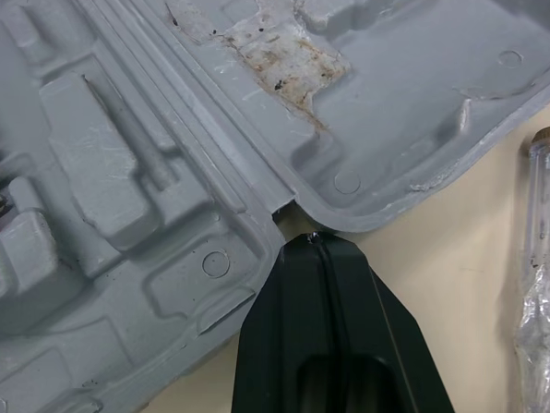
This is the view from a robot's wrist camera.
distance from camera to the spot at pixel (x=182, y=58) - 12.0 cm.
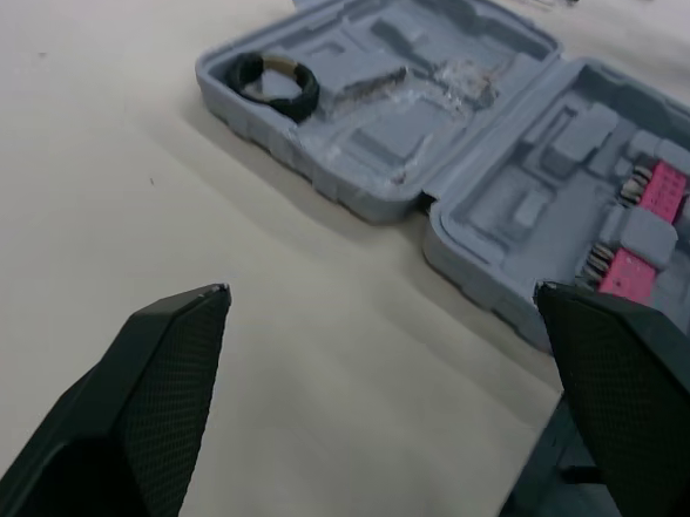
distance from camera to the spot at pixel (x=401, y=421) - 14.5 cm.
